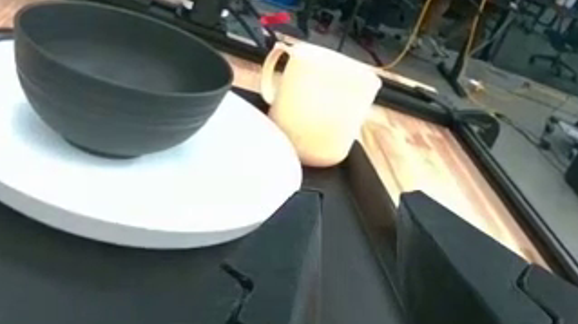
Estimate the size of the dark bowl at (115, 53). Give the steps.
Actual size: about 12.8 cm
Edge pixels: (15, 54), (215, 111)
Apparent size = sqrt((215 - 15)^2 + (111 - 54)^2) = 208 px
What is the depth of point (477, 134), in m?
0.769
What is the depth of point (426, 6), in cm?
392.0
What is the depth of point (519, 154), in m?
3.355
